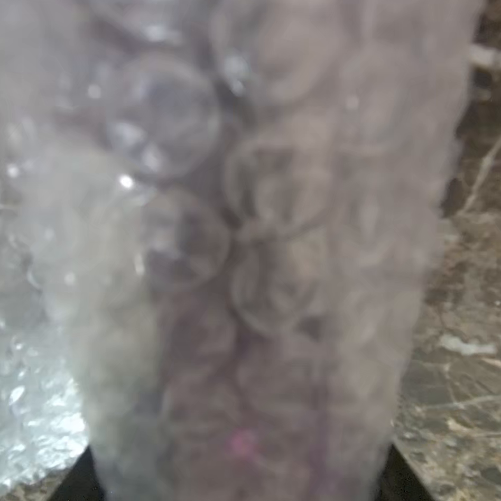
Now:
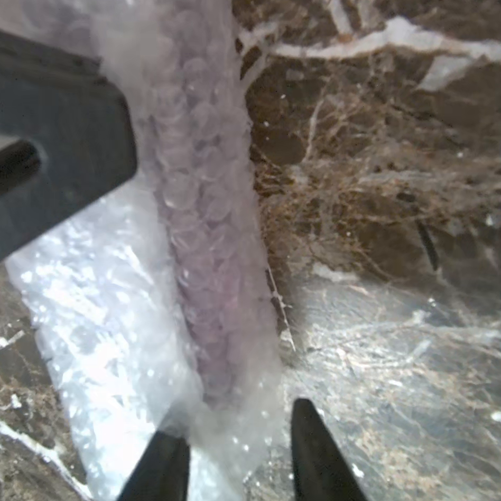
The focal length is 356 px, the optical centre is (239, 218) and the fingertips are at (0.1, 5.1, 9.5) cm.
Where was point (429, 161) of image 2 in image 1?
out of view
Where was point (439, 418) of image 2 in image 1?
out of view
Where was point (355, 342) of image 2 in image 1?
[473, 414]
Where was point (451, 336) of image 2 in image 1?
out of view
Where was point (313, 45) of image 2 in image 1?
out of view
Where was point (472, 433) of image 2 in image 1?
out of view
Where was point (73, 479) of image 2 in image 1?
out of view
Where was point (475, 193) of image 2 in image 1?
out of view
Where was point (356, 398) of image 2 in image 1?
[458, 464]
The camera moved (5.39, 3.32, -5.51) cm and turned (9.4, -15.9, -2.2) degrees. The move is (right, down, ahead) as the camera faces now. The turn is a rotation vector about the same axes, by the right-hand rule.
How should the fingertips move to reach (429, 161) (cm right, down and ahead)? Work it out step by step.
Same point in image 1: out of view, so can't triangulate
Depth ≈ 11.0 cm
Right of the camera ≈ 5.9 cm
Down from the camera ≈ -1.6 cm
Offset = (right, down, depth) - fingertips = (5.9, -1.6, 11.0) - (0.1, 5.1, 9.5) = (5.8, -6.7, 1.5) cm
Between the fingers? no
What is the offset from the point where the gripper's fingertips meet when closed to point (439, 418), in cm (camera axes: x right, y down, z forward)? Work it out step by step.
Same point in image 1: out of view, so can't triangulate
Depth ≈ 12.6 cm
Right of the camera ≈ 7.1 cm
Down from the camera ≈ 6.6 cm
Offset = (right, down, depth) - fingertips = (7.1, 6.6, 12.6) - (0.1, 5.1, 9.5) = (7.0, 1.5, 3.1) cm
Between the fingers? no
